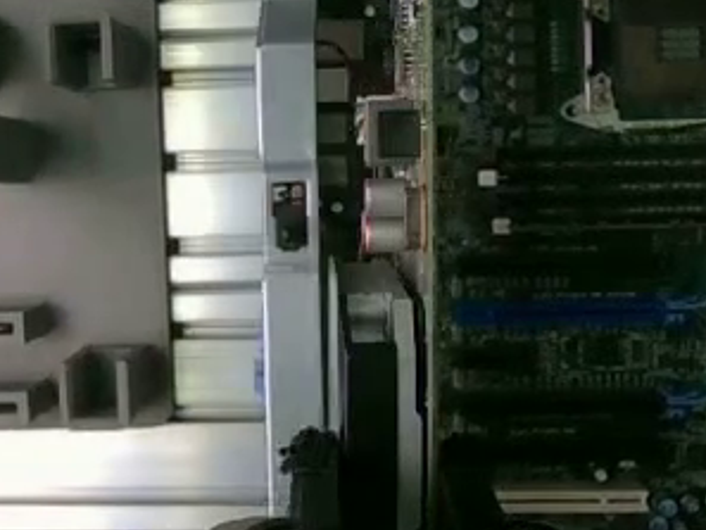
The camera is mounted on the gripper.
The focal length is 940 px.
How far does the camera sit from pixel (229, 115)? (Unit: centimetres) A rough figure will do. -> The camera is 44 centimetres from pixel (229, 115).
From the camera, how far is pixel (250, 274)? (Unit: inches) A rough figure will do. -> Its depth is about 18 inches.
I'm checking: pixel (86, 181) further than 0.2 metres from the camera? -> yes
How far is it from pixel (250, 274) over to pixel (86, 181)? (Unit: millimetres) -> 89 millimetres or so.
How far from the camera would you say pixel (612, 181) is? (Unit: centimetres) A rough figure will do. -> Pixel (612, 181) sits about 41 centimetres away.
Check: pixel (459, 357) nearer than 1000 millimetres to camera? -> yes
